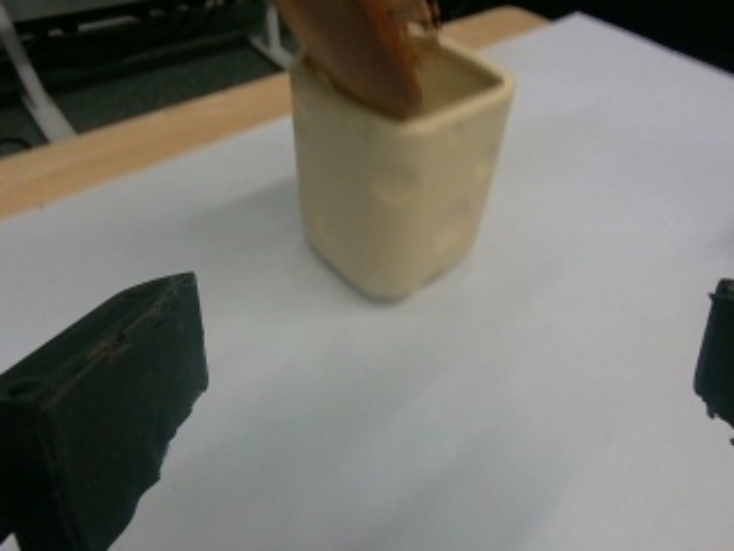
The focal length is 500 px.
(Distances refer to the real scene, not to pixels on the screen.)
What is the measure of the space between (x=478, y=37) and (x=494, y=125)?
0.40 metres

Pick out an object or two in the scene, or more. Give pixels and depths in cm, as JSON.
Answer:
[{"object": "cup", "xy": [407, 193], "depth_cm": 21.4}, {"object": "brush", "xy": [361, 40], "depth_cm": 16.2}]

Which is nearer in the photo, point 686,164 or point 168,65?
point 686,164

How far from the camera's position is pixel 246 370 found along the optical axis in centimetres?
24.4

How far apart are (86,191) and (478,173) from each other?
25.1cm

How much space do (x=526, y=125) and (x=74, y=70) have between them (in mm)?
1733

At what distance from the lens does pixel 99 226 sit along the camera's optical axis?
309 millimetres

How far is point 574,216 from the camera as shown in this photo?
330 mm

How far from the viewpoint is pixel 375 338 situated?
25.9 cm

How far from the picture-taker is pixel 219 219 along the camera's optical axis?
1.039 feet

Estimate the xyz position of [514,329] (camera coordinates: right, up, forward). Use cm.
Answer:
(8.1, -2.9, 26.5)

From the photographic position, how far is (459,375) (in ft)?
0.81

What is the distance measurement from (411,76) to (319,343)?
0.14m

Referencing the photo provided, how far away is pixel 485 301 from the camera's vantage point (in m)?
0.28

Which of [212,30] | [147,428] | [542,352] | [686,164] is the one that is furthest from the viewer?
[212,30]

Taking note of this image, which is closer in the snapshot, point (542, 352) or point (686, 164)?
point (542, 352)

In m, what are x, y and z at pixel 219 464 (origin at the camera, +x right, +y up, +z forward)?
(-0.062, -0.079, 0.213)

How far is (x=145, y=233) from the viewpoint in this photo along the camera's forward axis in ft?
1.00
